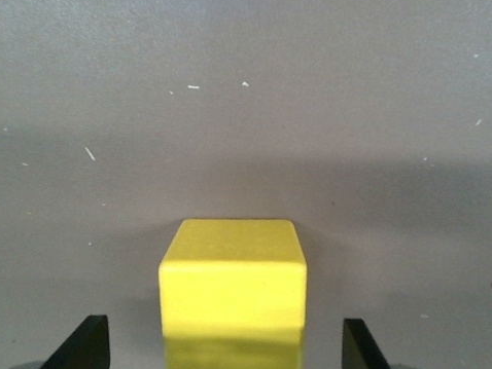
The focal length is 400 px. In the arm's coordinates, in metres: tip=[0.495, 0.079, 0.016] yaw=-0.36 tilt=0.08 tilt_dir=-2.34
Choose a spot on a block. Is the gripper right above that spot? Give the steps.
Block: at (233, 300)
Where the gripper would land: (229, 328)
Error right in the picture ~ 0.004 m
Error up in the picture ~ 0.026 m
Picture right, in the arm's axes = (cos(yaw), sin(yaw)) = (cos(-0.36), sin(-0.36)) = (0.936, -0.352)
Picture up, in the arm's axes = (-sin(yaw), cos(yaw)) = (0.352, 0.936)
Move = error right * picture right + error up * picture up = 0.004 * (0.936, -0.352) + 0.026 * (0.352, 0.936) = (0.013, 0.023) m
New position = tip + move = (0.495, 0.079) + (0.013, 0.023) = (0.508, 0.102) m
Distance to move = sqrt(0.013**2 + 0.023**2) = 0.026 m
Lined up (within 0.02 m)? 0.026 >= 0.02, so no
